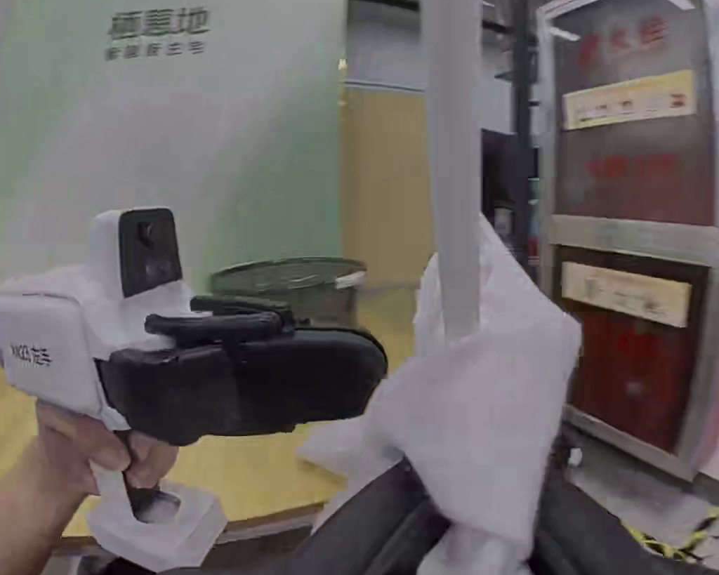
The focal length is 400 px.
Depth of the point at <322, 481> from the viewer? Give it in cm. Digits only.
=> 42.1
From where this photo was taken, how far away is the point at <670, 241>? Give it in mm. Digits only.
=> 779
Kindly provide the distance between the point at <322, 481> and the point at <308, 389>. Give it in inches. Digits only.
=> 12.1
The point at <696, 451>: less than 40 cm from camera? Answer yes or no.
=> no
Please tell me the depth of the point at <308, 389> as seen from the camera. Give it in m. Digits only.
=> 0.167
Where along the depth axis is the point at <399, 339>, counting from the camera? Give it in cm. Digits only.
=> 86.8
